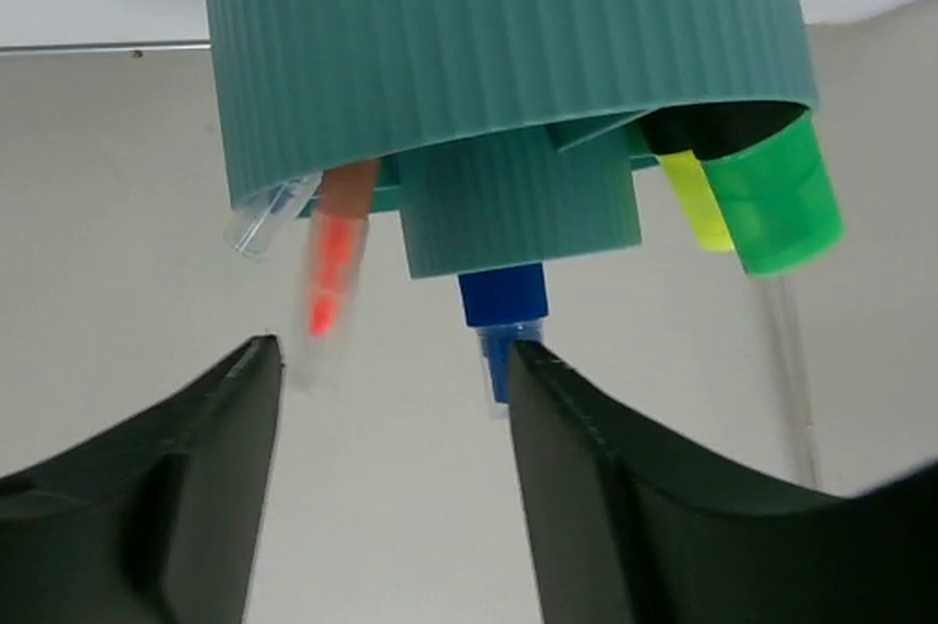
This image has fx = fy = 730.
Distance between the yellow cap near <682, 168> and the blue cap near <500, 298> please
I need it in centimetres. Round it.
6 cm
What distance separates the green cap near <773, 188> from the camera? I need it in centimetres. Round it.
16 cm
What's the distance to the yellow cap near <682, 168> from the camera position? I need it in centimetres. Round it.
18 cm
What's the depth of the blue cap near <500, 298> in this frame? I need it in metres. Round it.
0.18 m
